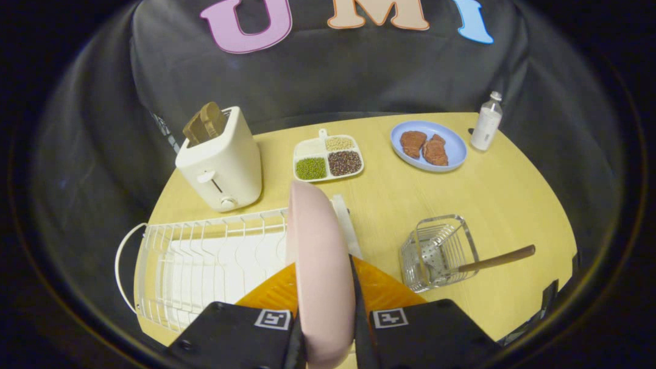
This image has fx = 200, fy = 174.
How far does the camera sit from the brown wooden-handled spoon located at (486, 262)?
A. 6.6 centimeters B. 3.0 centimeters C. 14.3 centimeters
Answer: C. 14.3 centimeters
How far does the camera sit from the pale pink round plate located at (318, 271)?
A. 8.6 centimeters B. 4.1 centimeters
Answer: A. 8.6 centimeters
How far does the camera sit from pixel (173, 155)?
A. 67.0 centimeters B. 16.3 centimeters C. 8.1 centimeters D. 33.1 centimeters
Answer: A. 67.0 centimeters
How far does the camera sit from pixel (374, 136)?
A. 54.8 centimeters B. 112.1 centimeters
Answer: A. 54.8 centimeters
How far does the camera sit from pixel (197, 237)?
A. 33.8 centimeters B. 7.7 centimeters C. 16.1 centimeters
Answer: A. 33.8 centimeters
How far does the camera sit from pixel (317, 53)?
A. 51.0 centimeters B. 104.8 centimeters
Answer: A. 51.0 centimeters
